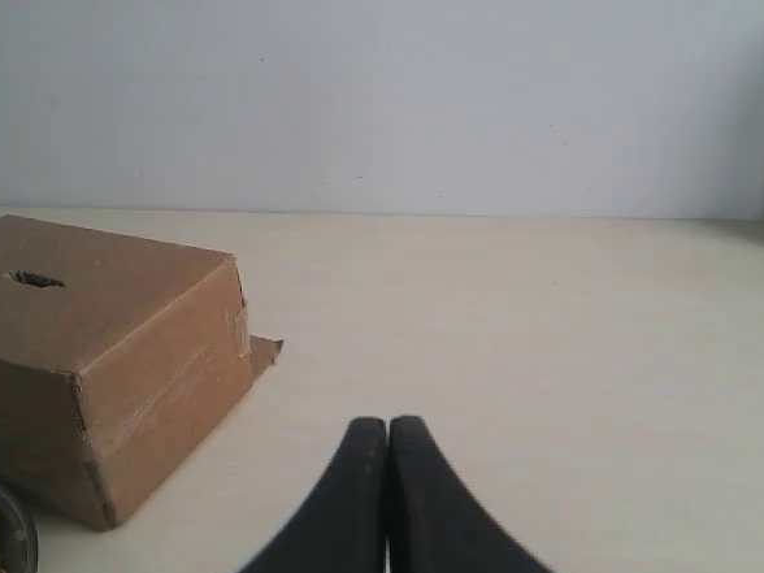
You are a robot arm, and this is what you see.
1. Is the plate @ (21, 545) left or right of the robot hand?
left
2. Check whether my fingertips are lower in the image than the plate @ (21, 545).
no
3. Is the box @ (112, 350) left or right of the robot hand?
left
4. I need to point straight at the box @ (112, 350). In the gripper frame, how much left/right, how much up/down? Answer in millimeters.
left: 128, down: 62
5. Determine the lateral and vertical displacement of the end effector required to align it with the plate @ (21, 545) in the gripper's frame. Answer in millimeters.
left: 178, down: 157
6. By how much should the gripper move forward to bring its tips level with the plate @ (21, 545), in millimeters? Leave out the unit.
157
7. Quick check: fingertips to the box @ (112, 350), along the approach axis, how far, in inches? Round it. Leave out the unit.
7
